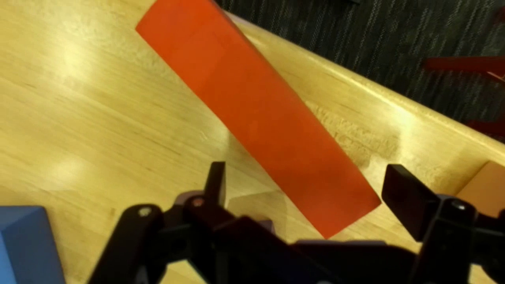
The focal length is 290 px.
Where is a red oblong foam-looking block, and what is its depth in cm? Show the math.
Position in the image: (186, 28)
Edge pixels: (233, 134), (287, 84)
Size in the image = sqrt((287 - 233)**2 + (134 - 84)**2) = 74 px
Real size ~ 3.7 cm
Distance from the camera = focal length * real size / size in the image = 290 * 3.7 / 74 = 14.5 cm
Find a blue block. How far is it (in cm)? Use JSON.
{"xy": [30, 265], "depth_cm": 20.7}
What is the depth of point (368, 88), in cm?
17.1
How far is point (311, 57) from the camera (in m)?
0.171
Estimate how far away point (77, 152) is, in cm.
20.7
